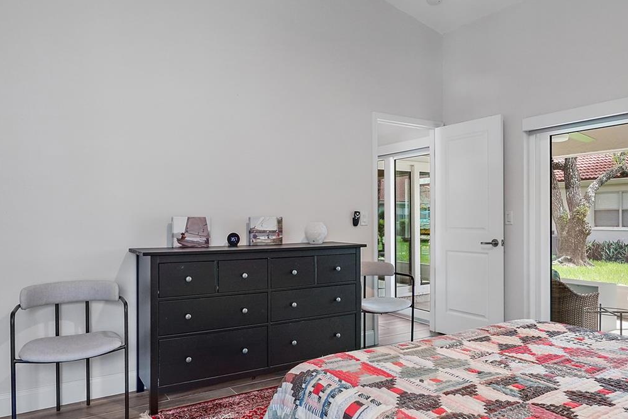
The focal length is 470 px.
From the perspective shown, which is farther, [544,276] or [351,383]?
[544,276]

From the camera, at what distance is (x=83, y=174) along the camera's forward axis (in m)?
3.15

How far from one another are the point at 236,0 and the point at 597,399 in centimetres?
355

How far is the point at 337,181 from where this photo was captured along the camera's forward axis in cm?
424

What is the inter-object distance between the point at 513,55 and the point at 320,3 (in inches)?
69.2

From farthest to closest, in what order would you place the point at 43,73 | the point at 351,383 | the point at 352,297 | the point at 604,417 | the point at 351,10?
the point at 351,10 → the point at 352,297 → the point at 43,73 → the point at 351,383 → the point at 604,417

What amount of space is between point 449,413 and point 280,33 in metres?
3.42

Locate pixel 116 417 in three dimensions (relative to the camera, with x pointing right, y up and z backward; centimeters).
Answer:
(-118, -125, -285)

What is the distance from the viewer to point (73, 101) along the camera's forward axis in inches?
123

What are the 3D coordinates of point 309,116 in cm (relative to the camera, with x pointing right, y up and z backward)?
(-3, 80, -407)

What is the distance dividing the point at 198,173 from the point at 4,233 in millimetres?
1263

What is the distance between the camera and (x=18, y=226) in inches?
116

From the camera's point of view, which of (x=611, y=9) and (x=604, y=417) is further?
(x=611, y=9)

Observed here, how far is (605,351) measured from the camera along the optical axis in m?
1.81

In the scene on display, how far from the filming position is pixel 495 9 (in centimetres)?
424

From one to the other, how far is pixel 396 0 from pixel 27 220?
3575mm

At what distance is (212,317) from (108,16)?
2132 mm

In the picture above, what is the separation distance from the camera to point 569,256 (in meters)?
3.83

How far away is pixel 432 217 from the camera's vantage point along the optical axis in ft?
15.8

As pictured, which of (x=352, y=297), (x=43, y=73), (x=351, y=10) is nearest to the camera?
(x=43, y=73)

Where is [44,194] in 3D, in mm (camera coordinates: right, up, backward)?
(-1693, 90, -3031)

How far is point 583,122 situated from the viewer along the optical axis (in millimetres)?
3642

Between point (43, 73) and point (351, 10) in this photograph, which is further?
point (351, 10)
